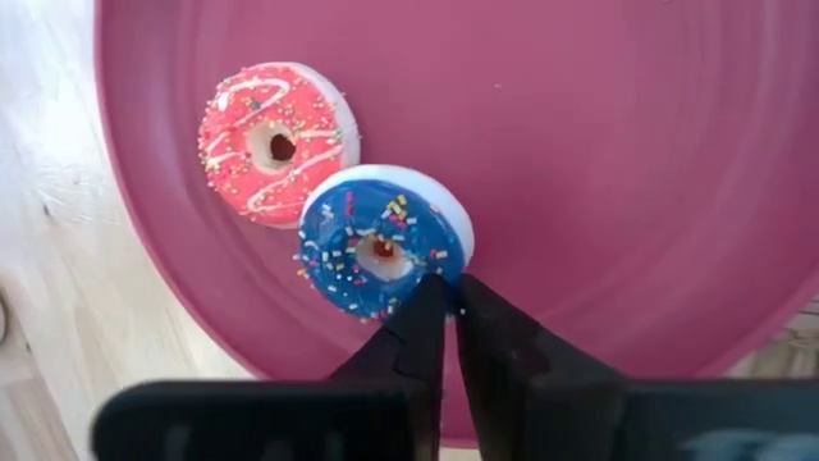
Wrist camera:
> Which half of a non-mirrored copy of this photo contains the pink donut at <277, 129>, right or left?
left
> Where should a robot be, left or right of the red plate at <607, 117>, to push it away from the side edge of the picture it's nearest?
right
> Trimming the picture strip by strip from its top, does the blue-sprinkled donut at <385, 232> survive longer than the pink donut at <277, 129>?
yes
